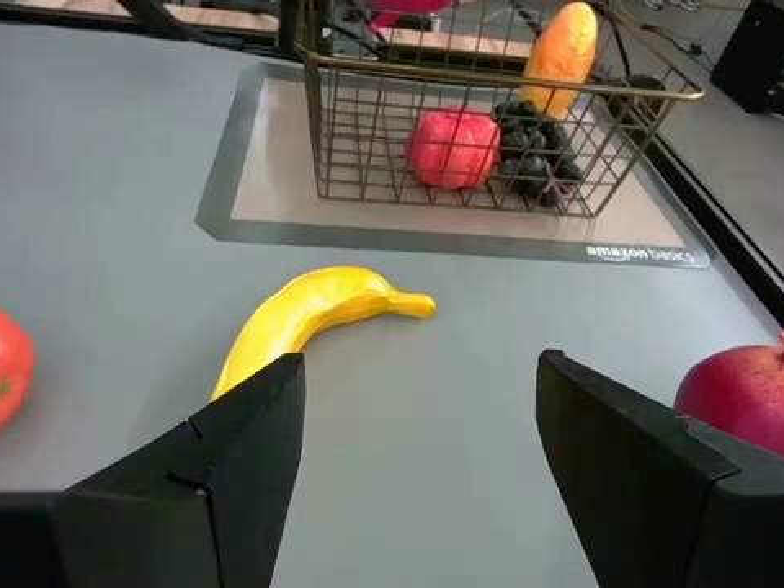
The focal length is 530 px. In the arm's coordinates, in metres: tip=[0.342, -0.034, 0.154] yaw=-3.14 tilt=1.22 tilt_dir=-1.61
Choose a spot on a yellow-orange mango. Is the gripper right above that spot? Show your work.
Yellow-orange mango: at (562, 46)
Going straight down, the gripper lands: below the picture
Offset right in the picture ≈ 0.151 m
Offset up in the picture ≈ 0.416 m
Picture right, in the arm's axes = (cos(yaw), sin(yaw)) = (cos(-3.14), sin(-3.14)) = (-1.000, -0.002)
Picture up, in the arm's axes = (-sin(yaw), cos(yaw)) = (0.002, -1.000)
Move = offset right × picture right + offset up × picture up = 0.151 × (-1.000, -0.002) + 0.416 × (0.002, -1.000) = (-0.150, -0.416) m
Target = tip + move = (0.342, -0.034) + (-0.150, -0.416) = (0.192, -0.450) m
Length of the move = √((-0.150)² + (-0.416)²) = 0.442 m
Lined up (within 0.02 m)? 0.442 ≥ 0.02, so no
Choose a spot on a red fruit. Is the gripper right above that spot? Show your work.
Red fruit: at (453, 147)
Going straight down, the gripper lands: below the picture
Offset right in the picture ≈ 0.054 m
Offset up in the picture ≈ 0.308 m
Picture right, in the arm's axes = (cos(yaw), sin(yaw)) = (cos(-3.14), sin(-3.14)) = (-1.000, -0.002)
Picture up, in the arm's axes = (-sin(yaw), cos(yaw)) = (0.002, -1.000)
Move = offset right × picture right + offset up × picture up = 0.054 × (-1.000, -0.002) + 0.308 × (0.002, -1.000) = (-0.053, -0.308) m
Target = tip + move = (0.342, -0.034) + (-0.053, -0.308) = (0.289, -0.342) m
Length of the move = √((-0.053)² + (-0.308)²) = 0.313 m
Lined up (within 0.02 m)? 0.313 ≥ 0.02, so no
